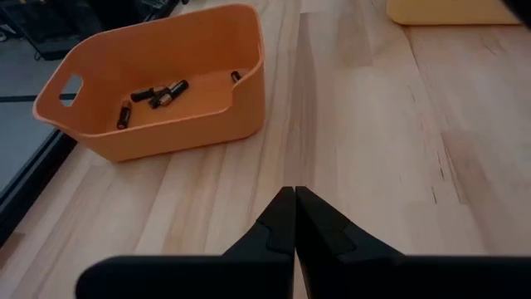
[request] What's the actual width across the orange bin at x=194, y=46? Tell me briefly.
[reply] My estimate is 19.8 cm.
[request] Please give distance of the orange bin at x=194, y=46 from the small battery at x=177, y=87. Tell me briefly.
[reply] It's about 5.4 cm.
